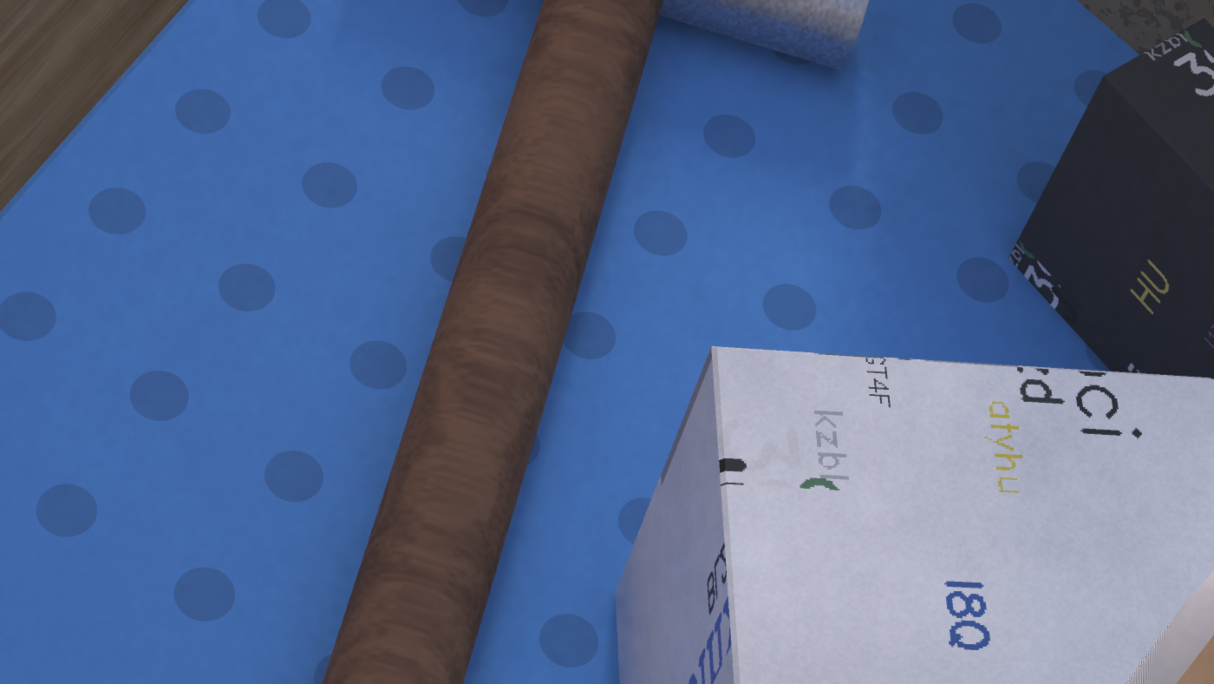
pixel (1204, 13) depth (from camera) = 67.0 cm
measured distance pixel (1205, 365) to pixel (1204, 13) = 9.5 cm
camera-to-pixel (1075, 151) distance = 61.8 cm
pixel (1178, 371) depth from viewpoint = 62.4 cm
pixel (1205, 365) depth estimate = 61.6 cm
pixel (99, 594) distance from viewpoint = 57.3 cm
depth at pixel (1120, 360) = 63.8 cm
pixel (721, 611) camera depth = 49.6 cm
